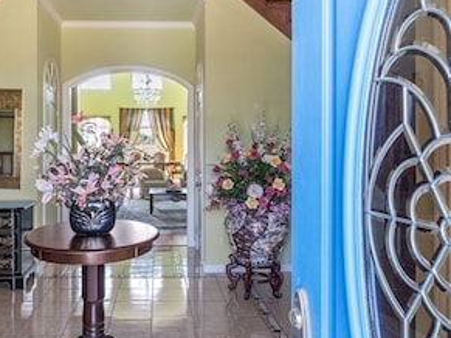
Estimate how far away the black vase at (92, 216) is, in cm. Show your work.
Edge pixels: (68, 217), (116, 217)
Real span ≈ 26.6 cm
Apparent span = 116 − 68 = 48 px
Focal length ≈ 470 px
Distance from the camera = focal length × real span / apparent span = 470 × 26.6 / 48 = 260.5 cm
